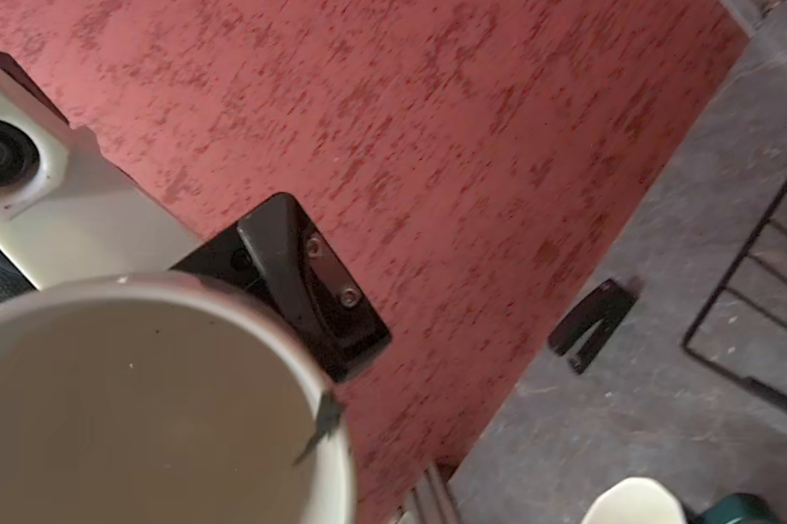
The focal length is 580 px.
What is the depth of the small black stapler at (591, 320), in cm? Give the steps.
Actual size ~ 10.9 cm
Edges: (563, 358), (621, 283)
Size in pixels = sqrt((621 - 563)**2 + (358 - 283)**2) = 95 px
Depth = focal length * actual size / size in pixels = 580 * 10.9 / 95 = 66.5 cm
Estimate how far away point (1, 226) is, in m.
0.18
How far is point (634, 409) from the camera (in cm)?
55.3
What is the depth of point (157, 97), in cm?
60.8
